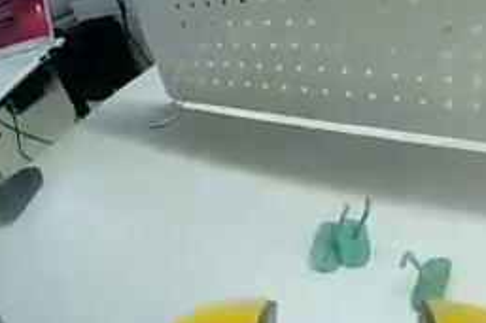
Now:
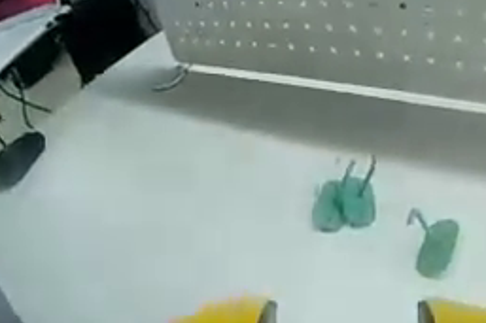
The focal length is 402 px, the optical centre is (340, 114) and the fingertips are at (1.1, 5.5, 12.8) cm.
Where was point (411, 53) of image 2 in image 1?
[401, 94]
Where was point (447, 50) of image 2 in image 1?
[437, 89]
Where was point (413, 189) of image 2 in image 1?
[407, 230]
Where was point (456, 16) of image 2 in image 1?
[446, 56]
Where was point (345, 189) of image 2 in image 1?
[340, 230]
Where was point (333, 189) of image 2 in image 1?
[329, 230]
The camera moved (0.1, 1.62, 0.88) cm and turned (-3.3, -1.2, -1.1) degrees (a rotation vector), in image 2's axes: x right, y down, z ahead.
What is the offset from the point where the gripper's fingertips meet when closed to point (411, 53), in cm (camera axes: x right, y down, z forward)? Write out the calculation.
In image 1: (401, 94)
Lens distortion: small
Corrected for the turn = (401, 94) rotated by (3.3, 1.2, 1.1) degrees = (411, 72)
Parallax in y = 72 − 53 = 19 px
Pixels from centre = 72 − 114 = -42 px
Depth = (focal length × move down − pixels from centre × move ahead) / parallax = (402 × 1.62 − (-42) × 0.88) / 19 = (651.24 − (-36.96)) / 19 = 688.2 / 19 = 36.2 cm
Right of the camera ≈ 6.5 cm
Down from the camera ≈ -5.6 cm
Offset = (right, down, depth) − fingertips = (6.5, -5.6, 36.2) − (1.1, 5.5, 12.8) = (5.4, -11.1, 23.4) cm
Would the fingertips close on that exact spot? no
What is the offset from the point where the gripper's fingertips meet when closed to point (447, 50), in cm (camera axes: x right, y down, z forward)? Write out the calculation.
In image 1: (437, 89)
Lens distortion: too large to triangulate
Estimated depth ≈ 34.5 cm
Right of the camera ≈ 9.5 cm
Down from the camera ≈ -5.8 cm
Offset = (right, down, depth) − fingertips = (9.5, -5.8, 34.5) − (1.1, 5.5, 12.8) = (8.4, -11.3, 21.7) cm
Would the fingertips close on that exact spot? no
